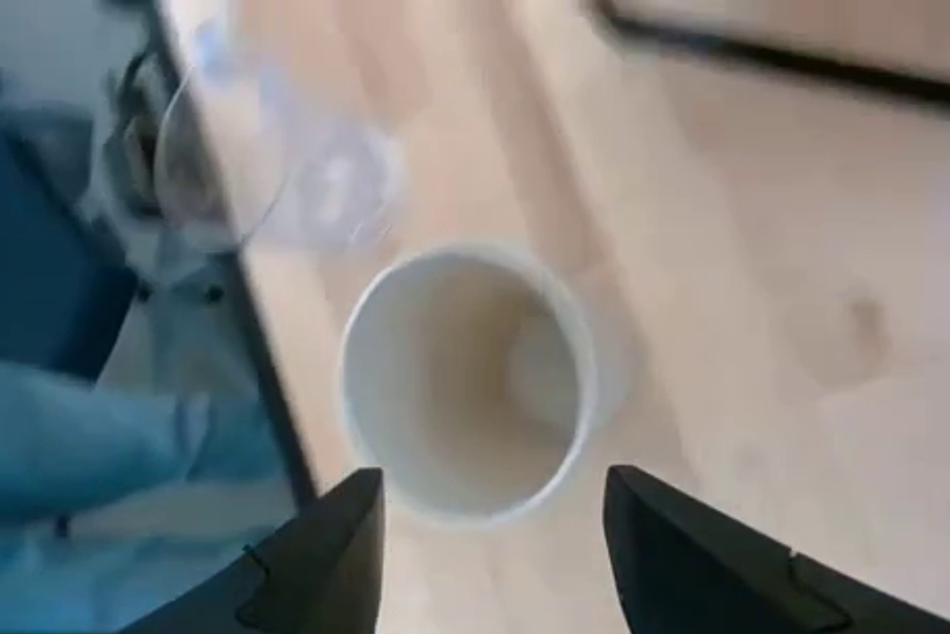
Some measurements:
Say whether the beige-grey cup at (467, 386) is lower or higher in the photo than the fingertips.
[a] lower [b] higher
[b]

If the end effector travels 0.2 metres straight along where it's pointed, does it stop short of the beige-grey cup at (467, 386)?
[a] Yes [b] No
[b]

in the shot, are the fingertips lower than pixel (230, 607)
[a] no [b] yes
[a]

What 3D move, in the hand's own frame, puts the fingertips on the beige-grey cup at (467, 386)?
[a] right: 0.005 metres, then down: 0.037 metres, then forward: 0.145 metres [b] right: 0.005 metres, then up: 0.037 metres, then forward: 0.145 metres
[a]

